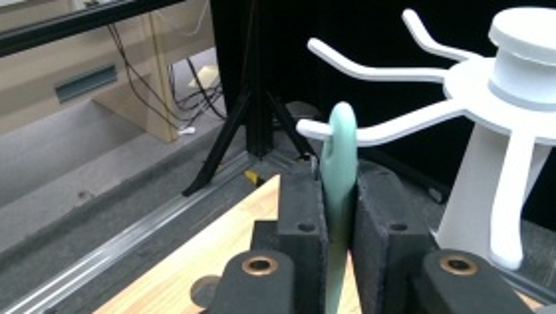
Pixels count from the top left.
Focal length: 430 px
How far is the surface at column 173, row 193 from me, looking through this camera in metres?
The depth is 1.57 m.
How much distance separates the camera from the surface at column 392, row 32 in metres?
Estimated at 1.34 m.
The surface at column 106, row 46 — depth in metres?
That's 1.44 m.
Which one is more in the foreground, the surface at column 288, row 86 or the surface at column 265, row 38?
The closer one is the surface at column 265, row 38.
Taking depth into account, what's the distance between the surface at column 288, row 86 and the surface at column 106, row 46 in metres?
About 0.74 m apart.
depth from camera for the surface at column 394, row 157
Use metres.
That's 1.63 m.
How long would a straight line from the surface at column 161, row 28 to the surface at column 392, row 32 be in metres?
It's about 0.81 m.
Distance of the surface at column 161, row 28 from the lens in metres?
Depth: 1.58 m.
